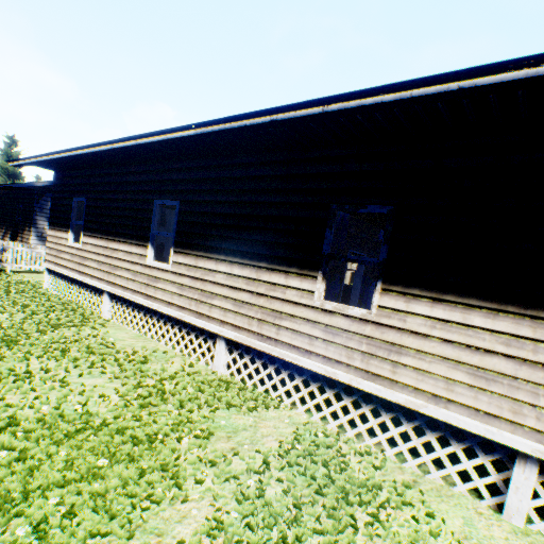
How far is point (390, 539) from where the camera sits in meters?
3.09

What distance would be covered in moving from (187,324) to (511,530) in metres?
6.28

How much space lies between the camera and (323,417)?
552 centimetres

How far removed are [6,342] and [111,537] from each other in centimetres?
567

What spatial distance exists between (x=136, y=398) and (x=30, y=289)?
10.3 metres

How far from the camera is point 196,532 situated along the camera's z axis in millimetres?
2791

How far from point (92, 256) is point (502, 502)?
11.1m

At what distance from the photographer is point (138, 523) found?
112 inches

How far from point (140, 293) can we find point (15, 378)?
3.84 meters

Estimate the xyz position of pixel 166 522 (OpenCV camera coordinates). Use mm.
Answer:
(-949, 2250, 2893)

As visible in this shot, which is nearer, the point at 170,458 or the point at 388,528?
the point at 388,528

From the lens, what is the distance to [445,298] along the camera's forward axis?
424 centimetres

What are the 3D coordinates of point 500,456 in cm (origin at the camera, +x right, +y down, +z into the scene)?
(264, 213, 378)

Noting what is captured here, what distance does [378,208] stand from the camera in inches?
193

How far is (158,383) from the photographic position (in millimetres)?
5682

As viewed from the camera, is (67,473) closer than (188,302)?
Yes

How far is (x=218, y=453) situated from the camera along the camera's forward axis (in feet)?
13.0

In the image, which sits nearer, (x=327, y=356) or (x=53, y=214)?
(x=327, y=356)

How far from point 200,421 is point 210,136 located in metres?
4.42

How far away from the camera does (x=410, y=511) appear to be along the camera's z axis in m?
3.52

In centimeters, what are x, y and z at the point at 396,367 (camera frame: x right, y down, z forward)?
(169, 130, 453)

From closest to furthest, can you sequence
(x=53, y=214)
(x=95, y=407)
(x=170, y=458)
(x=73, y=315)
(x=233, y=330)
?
(x=170, y=458) → (x=95, y=407) → (x=233, y=330) → (x=73, y=315) → (x=53, y=214)

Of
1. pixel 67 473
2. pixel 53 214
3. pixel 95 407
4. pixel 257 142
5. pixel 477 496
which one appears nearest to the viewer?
pixel 67 473
